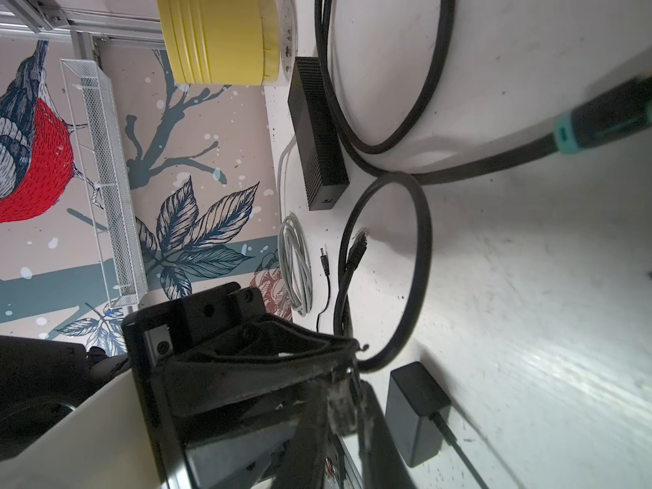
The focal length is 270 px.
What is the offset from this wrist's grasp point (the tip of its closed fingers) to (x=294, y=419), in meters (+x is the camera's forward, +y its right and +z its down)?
(0.020, -0.018, 0.018)

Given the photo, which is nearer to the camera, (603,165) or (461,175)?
(603,165)

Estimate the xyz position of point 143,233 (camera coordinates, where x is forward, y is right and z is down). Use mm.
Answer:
(693, -435, -26)

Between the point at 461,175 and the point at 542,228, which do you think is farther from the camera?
the point at 461,175

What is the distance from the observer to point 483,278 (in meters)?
0.132

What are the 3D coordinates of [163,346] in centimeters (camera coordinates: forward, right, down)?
(14.1, -7.9, 4.7)

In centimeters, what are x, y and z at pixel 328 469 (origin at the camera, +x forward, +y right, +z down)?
(48.4, 0.7, 36.7)

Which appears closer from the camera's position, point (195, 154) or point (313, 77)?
point (313, 77)

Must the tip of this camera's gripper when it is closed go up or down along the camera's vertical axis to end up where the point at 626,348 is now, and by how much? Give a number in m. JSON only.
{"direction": "up", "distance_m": 0.018}

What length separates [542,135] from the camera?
0.096 meters

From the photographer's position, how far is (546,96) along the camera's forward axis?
0.093 metres

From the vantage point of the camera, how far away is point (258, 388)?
0.116 m

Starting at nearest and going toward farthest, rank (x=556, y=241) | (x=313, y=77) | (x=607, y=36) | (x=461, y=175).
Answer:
1. (x=607, y=36)
2. (x=556, y=241)
3. (x=461, y=175)
4. (x=313, y=77)

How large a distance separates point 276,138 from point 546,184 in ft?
1.867

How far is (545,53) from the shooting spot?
0.091 m

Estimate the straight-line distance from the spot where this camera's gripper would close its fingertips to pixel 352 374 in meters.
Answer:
0.016

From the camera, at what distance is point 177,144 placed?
0.691m

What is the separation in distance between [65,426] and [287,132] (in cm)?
46.2

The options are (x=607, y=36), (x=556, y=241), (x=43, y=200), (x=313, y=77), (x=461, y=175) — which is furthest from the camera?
(x=43, y=200)

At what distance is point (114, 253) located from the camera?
0.637 metres

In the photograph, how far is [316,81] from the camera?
288 mm

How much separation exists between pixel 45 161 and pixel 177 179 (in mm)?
244

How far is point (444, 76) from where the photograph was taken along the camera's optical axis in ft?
0.448

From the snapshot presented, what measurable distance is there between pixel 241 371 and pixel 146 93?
761 mm

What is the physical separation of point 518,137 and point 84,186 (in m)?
0.822

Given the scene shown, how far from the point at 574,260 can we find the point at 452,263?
61 mm

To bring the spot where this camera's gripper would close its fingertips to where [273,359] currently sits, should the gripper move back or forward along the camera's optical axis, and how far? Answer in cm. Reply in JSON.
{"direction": "forward", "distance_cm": 2.4}
